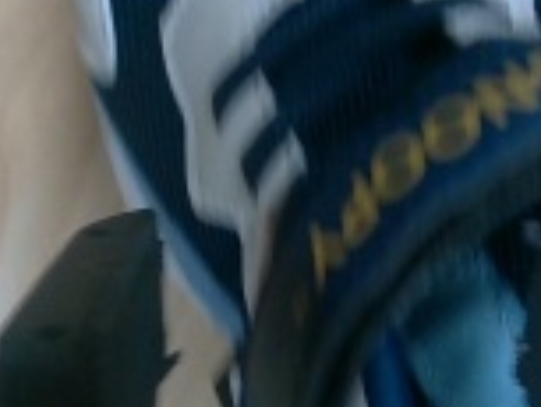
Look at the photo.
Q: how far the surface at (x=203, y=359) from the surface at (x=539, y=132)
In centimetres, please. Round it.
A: 11
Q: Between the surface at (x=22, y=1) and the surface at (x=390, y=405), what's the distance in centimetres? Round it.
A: 14
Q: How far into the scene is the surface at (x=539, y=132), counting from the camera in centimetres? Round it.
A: 9
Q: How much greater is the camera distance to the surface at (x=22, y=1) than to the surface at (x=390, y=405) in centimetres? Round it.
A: 9
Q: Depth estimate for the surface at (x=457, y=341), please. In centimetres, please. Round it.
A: 10
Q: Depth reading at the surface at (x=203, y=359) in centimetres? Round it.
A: 18
